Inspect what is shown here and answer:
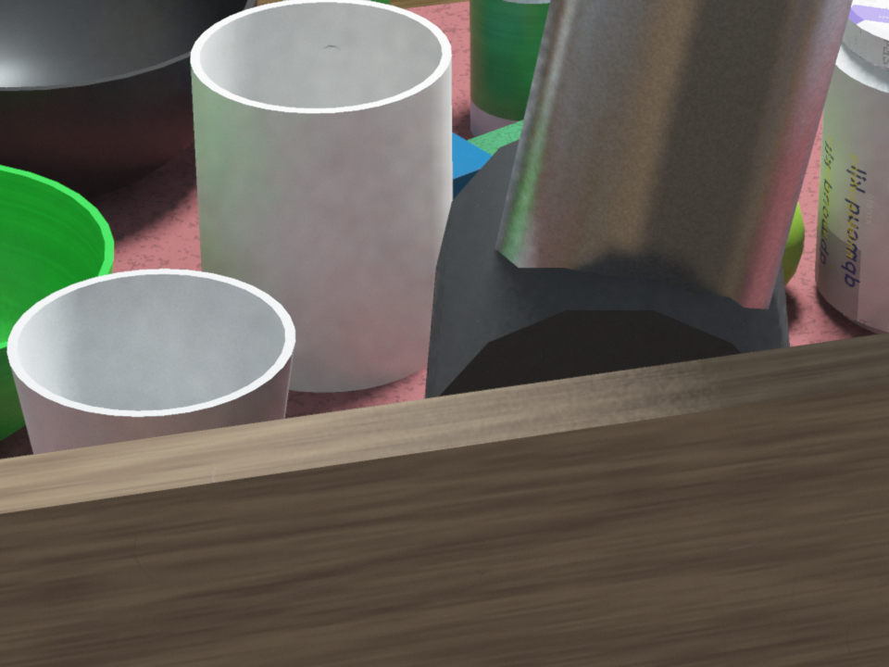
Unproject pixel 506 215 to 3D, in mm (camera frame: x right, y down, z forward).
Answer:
(18, -35, 1011)

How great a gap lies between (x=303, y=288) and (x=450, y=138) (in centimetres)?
7.5

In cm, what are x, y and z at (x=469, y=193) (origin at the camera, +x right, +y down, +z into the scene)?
(0.8, -4.4, 107.4)

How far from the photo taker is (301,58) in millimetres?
1256

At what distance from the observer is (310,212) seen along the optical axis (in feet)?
3.90

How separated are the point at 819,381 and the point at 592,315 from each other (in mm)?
242

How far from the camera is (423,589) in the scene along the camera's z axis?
0.72 metres

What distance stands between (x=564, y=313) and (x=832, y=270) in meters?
0.31

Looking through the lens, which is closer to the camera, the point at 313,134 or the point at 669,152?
the point at 669,152

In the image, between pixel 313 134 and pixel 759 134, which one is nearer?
pixel 759 134

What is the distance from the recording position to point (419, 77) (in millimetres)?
1242

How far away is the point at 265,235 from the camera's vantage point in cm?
119.9

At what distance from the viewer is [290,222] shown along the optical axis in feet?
3.92

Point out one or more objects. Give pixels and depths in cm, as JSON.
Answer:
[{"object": "mug", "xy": [328, 177], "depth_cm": 118.3}]

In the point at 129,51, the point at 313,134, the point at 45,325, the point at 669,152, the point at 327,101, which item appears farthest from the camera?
the point at 129,51

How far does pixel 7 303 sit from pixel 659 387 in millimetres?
557

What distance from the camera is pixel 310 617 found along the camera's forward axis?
72.0 cm

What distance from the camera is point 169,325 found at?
112.2 centimetres
